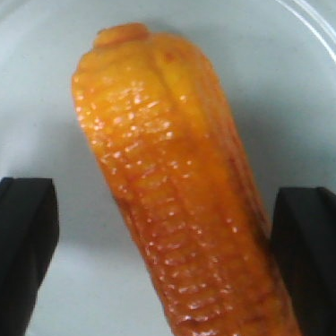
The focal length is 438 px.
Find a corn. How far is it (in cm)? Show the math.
Pixel: (176, 214)
Edge pixels: (124, 221), (249, 170)
Size in pixels = √((249 − 124)² + (221 − 170)²) = 135 px
Physical size ≈ 3.8 cm
Distance from the camera = focal length × physical size ÷ size in pixels = 438 × 3.8 ÷ 135 = 12.3 cm
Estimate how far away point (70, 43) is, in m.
0.15
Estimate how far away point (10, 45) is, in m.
0.15
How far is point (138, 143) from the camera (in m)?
0.12
